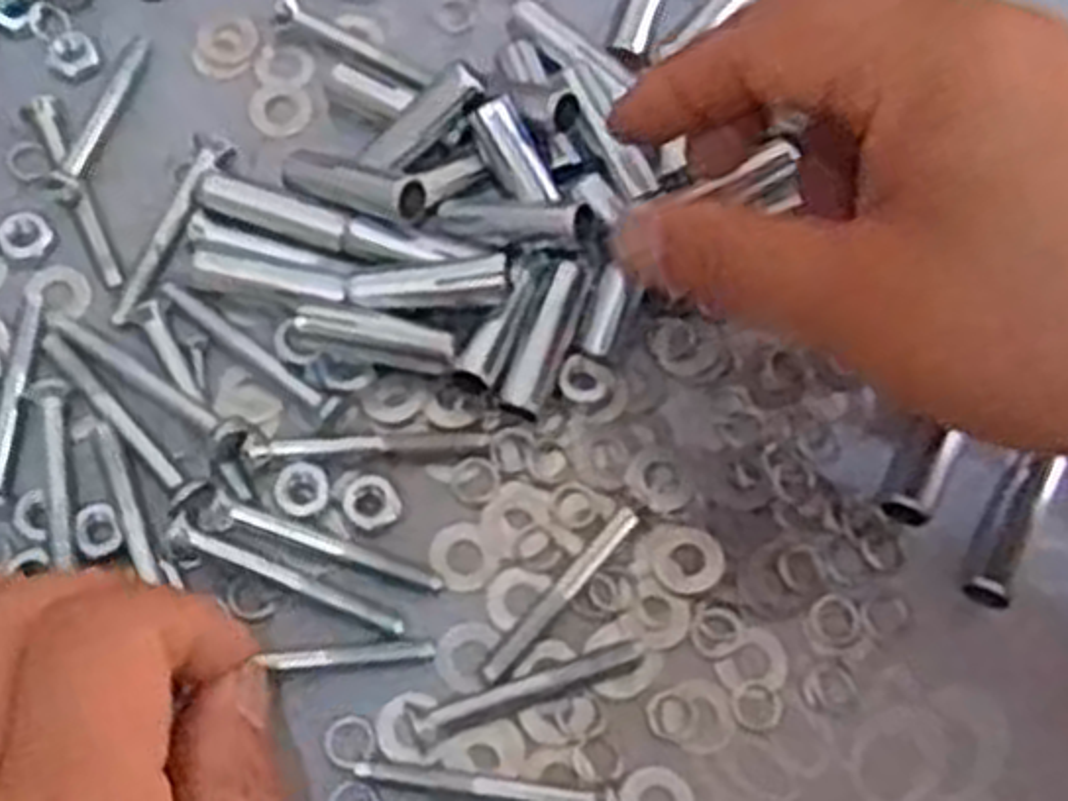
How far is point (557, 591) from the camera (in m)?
0.343
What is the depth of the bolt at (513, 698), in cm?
33.8
